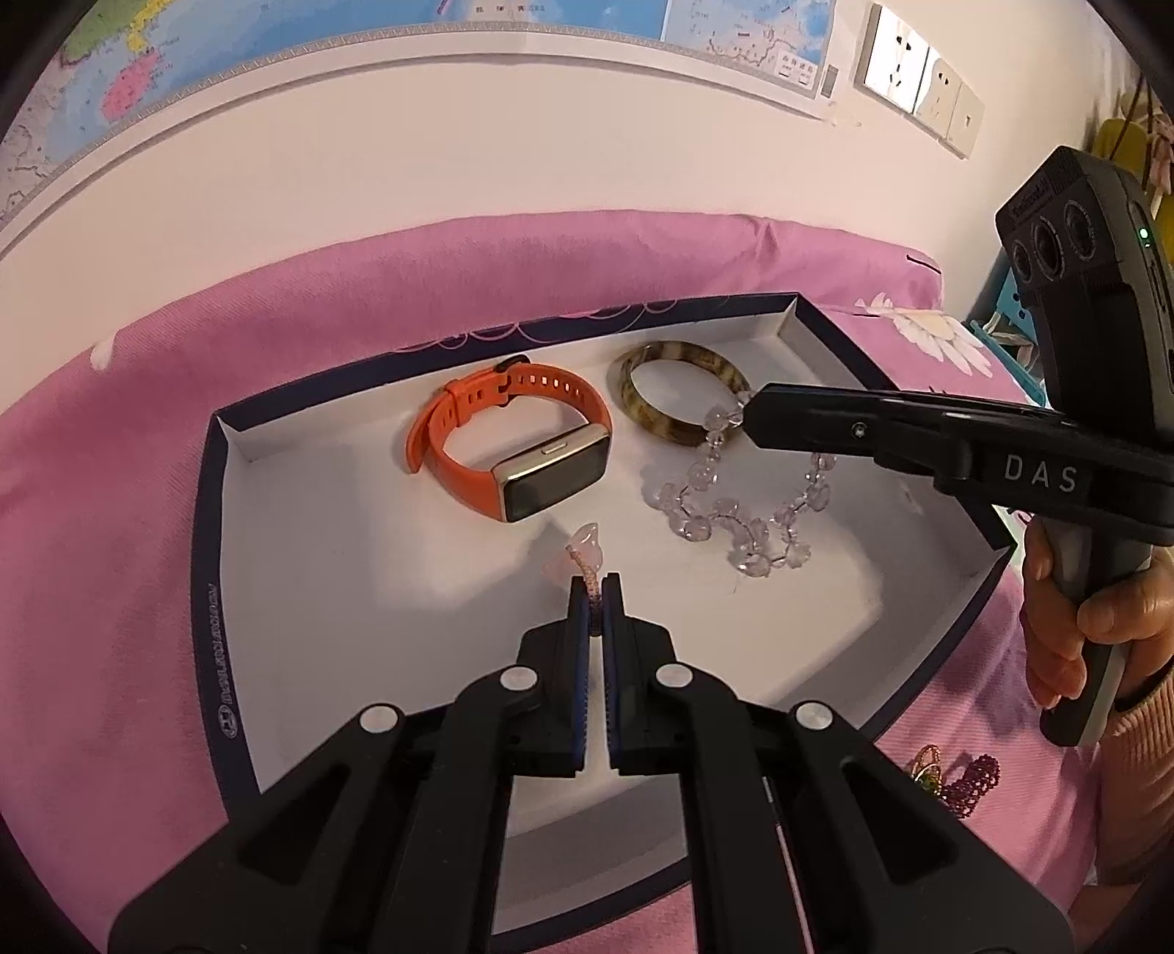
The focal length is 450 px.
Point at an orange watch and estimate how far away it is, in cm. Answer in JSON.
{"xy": [556, 468], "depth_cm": 14.3}
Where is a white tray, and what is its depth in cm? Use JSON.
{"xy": [360, 588], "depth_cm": 12.7}
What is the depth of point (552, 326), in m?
0.179
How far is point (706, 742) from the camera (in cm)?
6.0
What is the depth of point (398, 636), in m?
0.121
